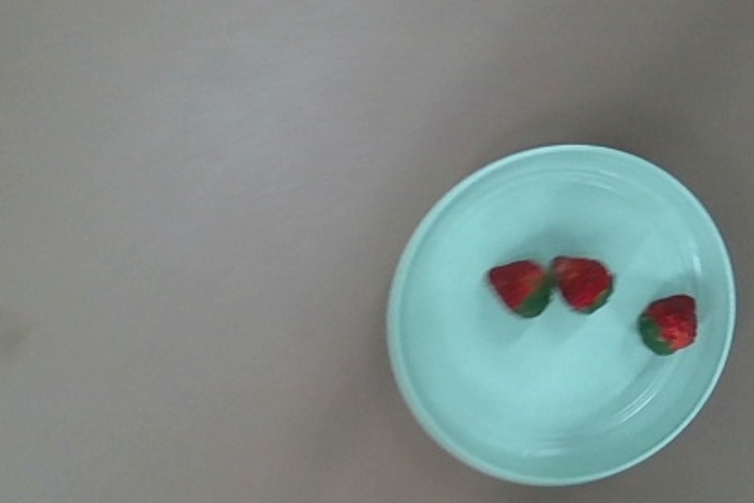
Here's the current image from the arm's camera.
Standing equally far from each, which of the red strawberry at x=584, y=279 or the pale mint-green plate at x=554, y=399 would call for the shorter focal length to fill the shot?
the pale mint-green plate
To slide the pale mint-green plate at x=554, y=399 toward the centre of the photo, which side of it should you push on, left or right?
right
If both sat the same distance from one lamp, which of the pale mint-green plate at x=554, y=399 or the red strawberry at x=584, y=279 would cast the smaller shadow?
the red strawberry
